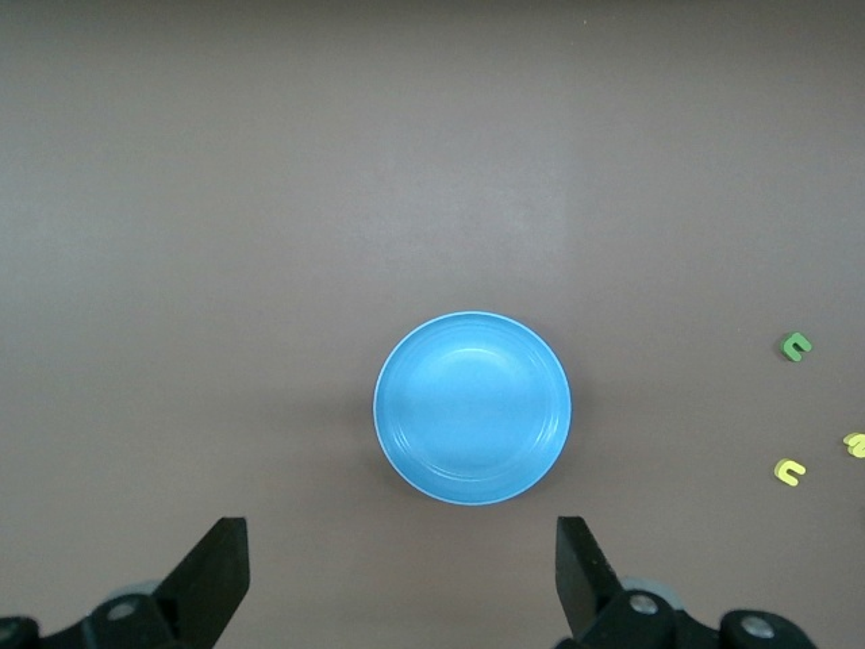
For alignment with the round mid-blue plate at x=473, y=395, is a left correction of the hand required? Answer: no
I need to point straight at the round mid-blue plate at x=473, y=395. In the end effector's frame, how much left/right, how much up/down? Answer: 4.7 centimeters right, 3.7 centimeters down
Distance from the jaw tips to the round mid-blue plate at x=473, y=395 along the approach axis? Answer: 37.3 centimeters
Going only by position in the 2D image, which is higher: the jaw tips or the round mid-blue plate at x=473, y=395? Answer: the round mid-blue plate at x=473, y=395
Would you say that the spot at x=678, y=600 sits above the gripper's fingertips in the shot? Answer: no
